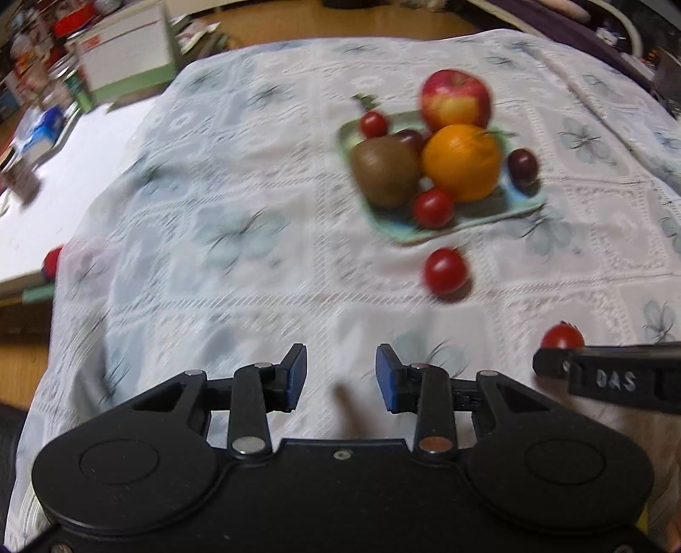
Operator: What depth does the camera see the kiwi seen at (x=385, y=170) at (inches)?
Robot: 9.3in.
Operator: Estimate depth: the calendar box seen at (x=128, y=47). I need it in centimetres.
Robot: 44.8cm.
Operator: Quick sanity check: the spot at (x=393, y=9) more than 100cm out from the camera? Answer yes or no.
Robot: Yes.
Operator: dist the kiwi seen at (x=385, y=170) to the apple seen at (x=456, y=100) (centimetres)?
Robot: 10.1cm.
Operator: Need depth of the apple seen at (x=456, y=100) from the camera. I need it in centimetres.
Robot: 24.0cm.
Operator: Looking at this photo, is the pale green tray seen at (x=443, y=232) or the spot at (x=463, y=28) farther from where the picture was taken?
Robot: The spot at (x=463, y=28).
